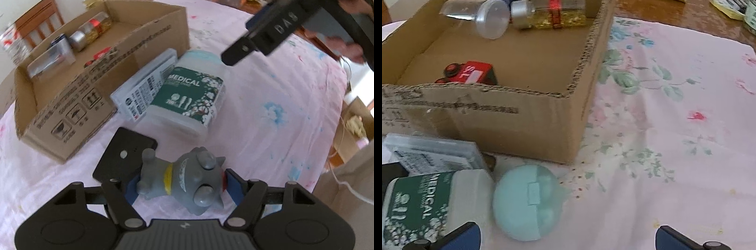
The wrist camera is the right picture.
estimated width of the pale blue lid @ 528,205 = 5.0 cm
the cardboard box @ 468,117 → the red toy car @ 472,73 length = 6.8 cm
